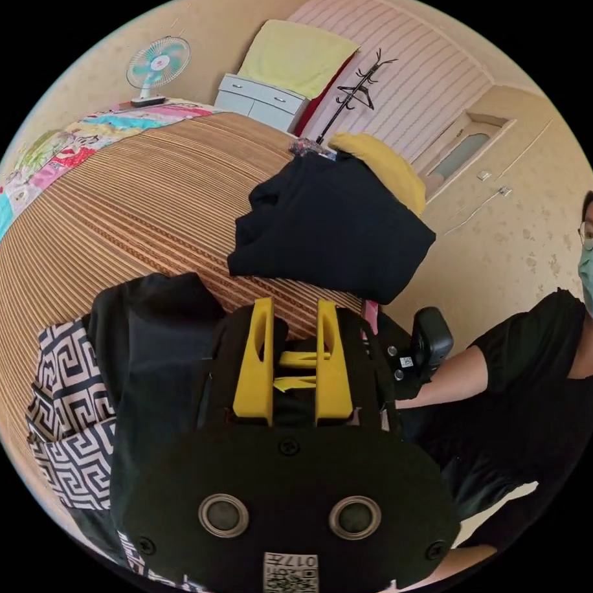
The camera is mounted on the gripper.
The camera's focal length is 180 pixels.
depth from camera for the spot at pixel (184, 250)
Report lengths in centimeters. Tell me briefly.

The camera is separated from the spot at pixel (184, 250) by 32.3 cm.

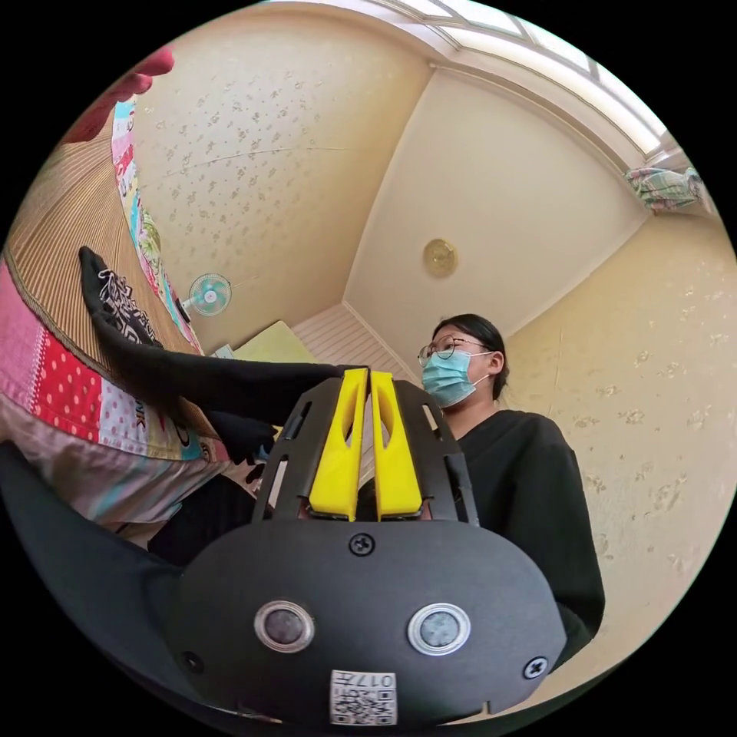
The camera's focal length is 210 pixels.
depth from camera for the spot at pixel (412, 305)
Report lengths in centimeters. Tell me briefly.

The camera is separated from the spot at pixel (412, 305) by 331.5 cm.

